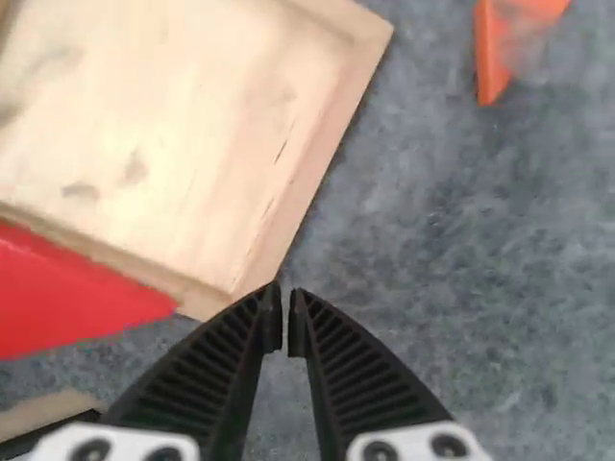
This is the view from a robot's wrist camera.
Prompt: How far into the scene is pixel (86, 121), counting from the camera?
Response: 14.6 centimeters

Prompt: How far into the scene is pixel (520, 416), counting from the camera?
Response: 20.1 centimeters

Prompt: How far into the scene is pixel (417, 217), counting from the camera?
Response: 17.3 centimeters

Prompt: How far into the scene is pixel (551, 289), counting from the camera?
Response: 19.0 centimeters

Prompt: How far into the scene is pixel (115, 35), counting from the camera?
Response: 14.1 centimeters

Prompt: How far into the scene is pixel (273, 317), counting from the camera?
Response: 11.6 centimeters

